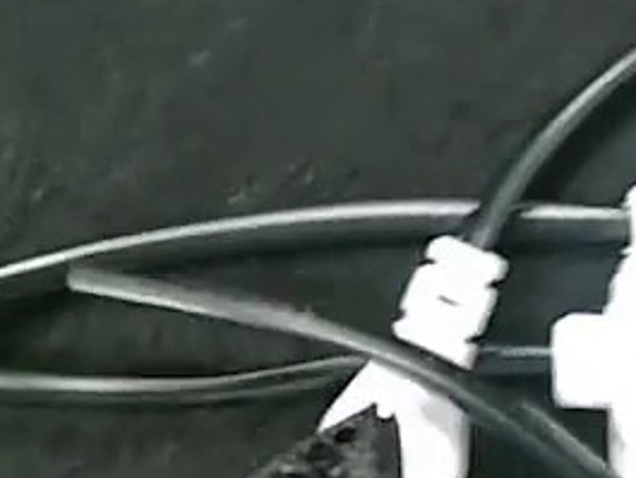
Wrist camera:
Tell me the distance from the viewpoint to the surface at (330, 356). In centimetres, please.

14 centimetres.

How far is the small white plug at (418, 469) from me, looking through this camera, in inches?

5 inches.

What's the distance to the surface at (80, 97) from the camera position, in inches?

6 inches.

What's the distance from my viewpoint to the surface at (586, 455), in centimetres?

12 centimetres.

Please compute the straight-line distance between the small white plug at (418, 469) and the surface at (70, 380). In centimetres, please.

5 centimetres.

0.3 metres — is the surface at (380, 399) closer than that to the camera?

Yes.

